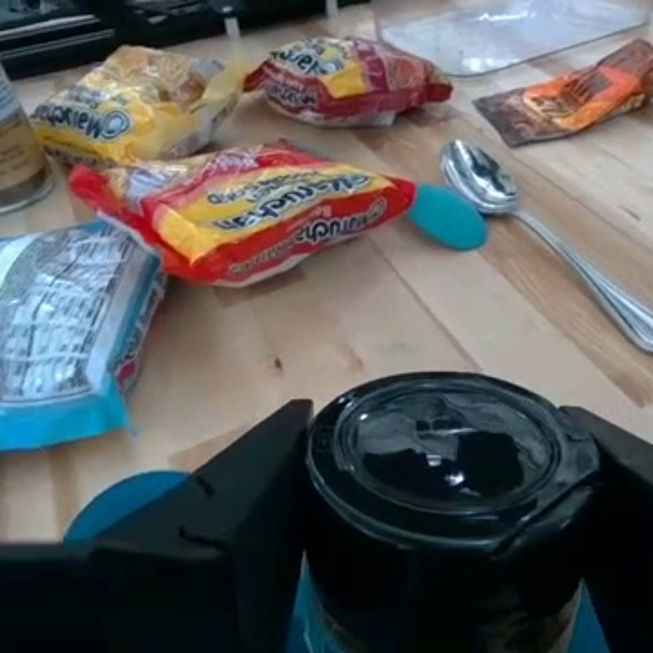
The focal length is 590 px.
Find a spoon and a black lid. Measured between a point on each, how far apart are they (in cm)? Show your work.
Spoon: at (477, 178), depth ≈ 33.8 cm
Black lid: at (448, 461), depth ≈ 8.4 cm
Gap in the image plane ≈ 11.4 cm
Depth gap = 33.8 − 8.4 = 25.4 cm
Distance = √(gap in the image plane² + depth gap²) = √(11.4² + 25.4²) = 27.8 cm
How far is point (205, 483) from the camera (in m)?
0.073
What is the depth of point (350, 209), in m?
0.304
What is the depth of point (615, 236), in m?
0.321
